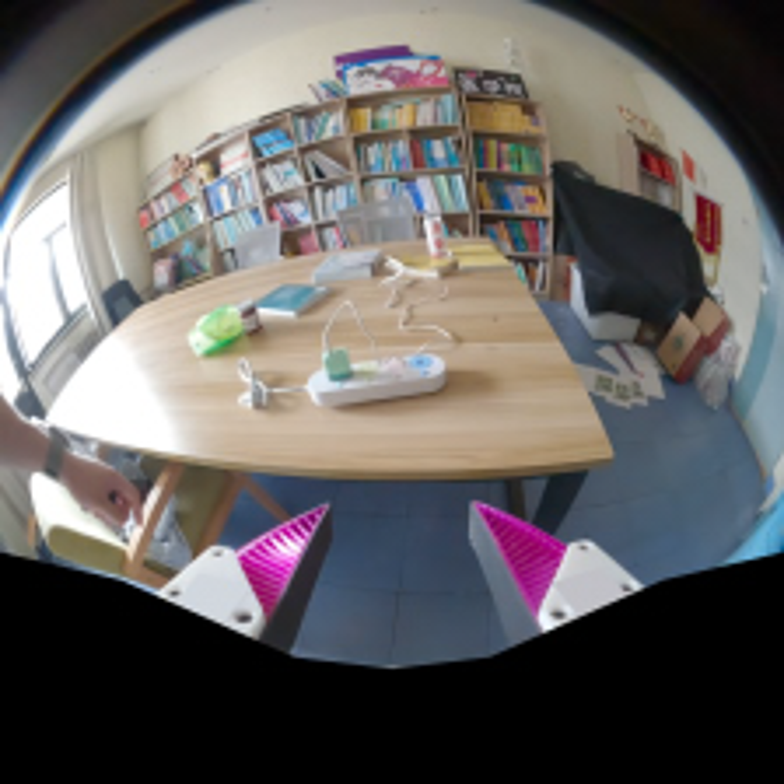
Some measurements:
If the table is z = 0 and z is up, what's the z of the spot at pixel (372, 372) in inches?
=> Its height is 1.5 inches.
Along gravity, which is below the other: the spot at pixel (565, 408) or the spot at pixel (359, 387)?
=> It's the spot at pixel (565, 408).
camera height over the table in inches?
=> The camera is at 13.5 inches.
